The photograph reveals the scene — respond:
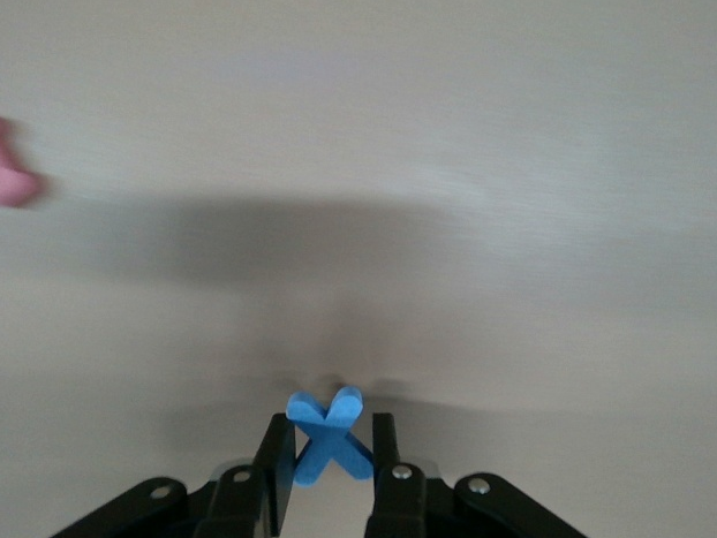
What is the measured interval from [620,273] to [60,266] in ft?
0.662

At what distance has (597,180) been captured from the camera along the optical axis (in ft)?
0.490

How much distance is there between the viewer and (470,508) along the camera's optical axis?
102 mm

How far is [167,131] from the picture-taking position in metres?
0.156

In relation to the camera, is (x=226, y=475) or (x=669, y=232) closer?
(x=226, y=475)

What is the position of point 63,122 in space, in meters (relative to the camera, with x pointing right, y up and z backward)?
(-0.104, 0.052, -0.158)

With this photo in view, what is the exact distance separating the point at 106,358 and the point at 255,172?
0.298ft

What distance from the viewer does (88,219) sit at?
0.162 metres

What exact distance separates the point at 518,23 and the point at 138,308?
165 millimetres

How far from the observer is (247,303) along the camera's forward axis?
6.38 inches

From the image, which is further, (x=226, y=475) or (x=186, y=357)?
(x=186, y=357)

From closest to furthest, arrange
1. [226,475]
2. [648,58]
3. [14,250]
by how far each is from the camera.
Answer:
[226,475] < [648,58] < [14,250]

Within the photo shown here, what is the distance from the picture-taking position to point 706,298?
0.153 metres

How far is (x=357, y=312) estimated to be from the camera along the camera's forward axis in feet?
0.525

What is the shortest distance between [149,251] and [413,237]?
9.5 cm

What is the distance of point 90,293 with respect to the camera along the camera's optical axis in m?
0.165

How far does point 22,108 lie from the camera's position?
15.8cm

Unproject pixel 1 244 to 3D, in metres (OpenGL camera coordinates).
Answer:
(-0.132, 0.009, -0.165)

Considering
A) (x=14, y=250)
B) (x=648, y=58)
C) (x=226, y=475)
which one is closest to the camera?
(x=226, y=475)

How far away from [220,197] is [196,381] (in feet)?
0.227

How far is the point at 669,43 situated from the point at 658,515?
0.167 m

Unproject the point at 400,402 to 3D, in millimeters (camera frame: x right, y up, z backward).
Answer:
(16, -49, -164)

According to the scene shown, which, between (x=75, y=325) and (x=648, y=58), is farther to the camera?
(x=75, y=325)
